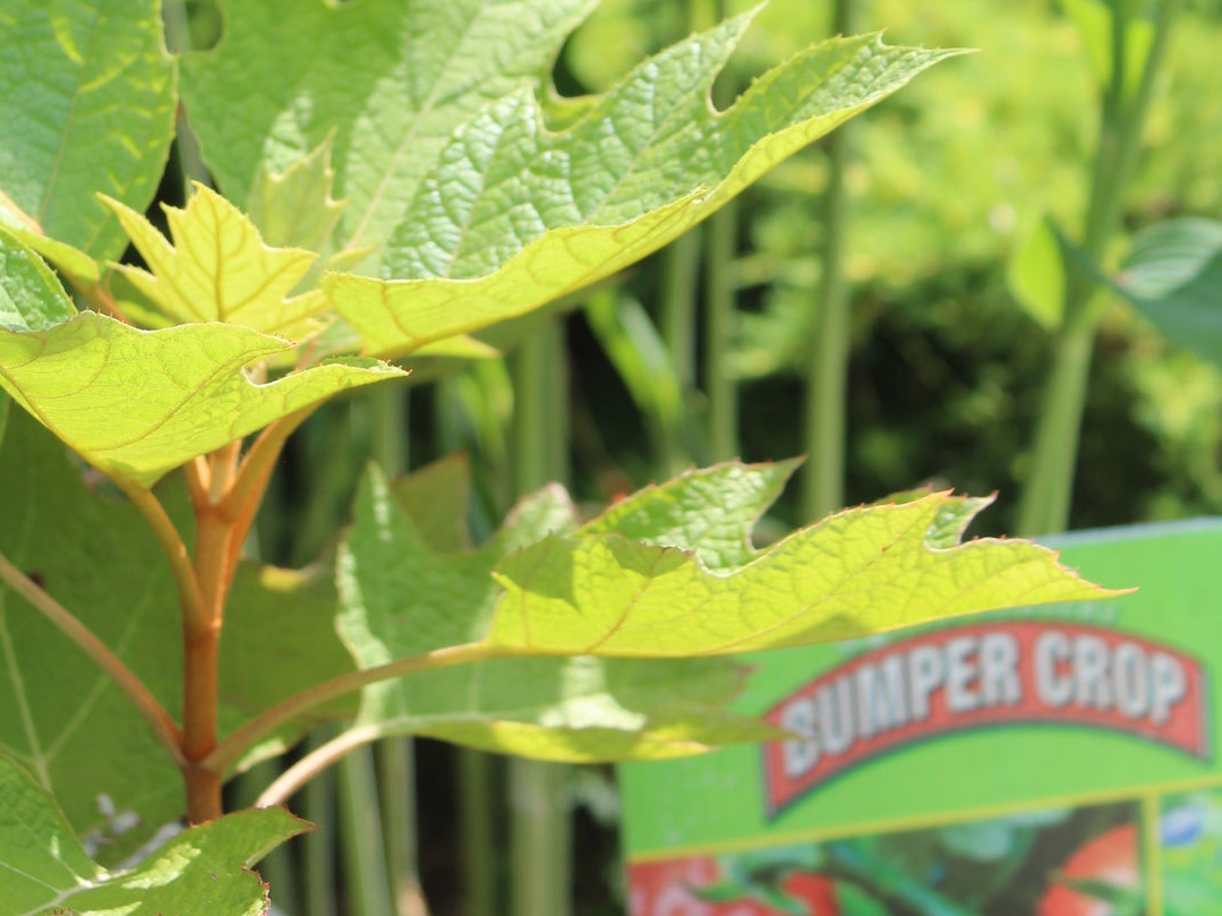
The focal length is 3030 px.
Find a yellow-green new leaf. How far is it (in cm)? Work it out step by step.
Position in the image: (769, 587)
Edge pixels: (504, 596), (1097, 591)
Apparent span = sqrt((1097 - 504)^2 + (596 - 591)^2) = 593 px
True span ≈ 10.5 cm
Depth = focal length * true span / apparent span = 3030 * 10.5 / 593 = 53.7 cm
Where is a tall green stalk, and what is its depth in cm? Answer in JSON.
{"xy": [840, 17], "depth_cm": 95.7}
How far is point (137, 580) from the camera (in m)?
0.658
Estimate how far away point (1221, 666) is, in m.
0.809
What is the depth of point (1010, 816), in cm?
80.9
